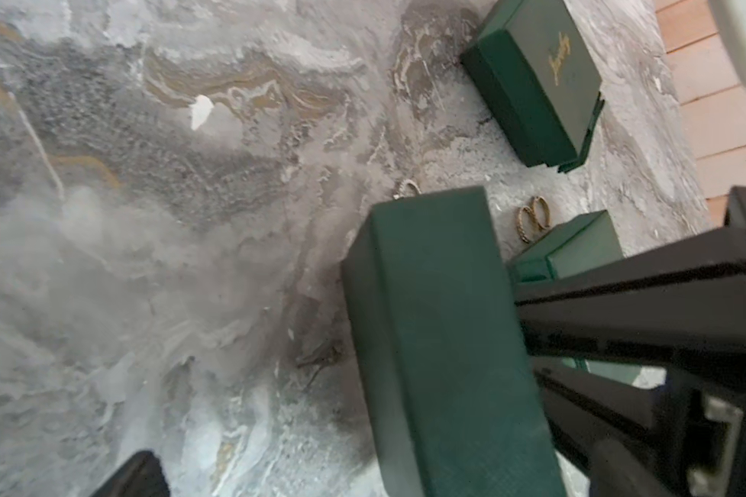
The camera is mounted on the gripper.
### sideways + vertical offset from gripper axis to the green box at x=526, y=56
Right by 78 mm, up by 18 mm.

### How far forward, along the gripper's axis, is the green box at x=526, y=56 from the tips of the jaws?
Around 207 mm.

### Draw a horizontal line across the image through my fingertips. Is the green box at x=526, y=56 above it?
Yes.

